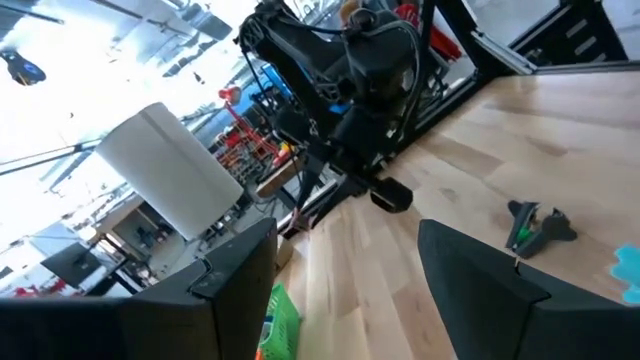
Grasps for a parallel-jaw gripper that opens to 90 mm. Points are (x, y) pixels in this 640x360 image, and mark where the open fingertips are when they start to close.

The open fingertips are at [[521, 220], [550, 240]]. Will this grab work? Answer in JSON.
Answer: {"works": false, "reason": "too_narrow"}

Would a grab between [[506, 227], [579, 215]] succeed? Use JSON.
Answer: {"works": true}

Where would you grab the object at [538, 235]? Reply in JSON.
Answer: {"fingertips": [[497, 251], [579, 216]]}

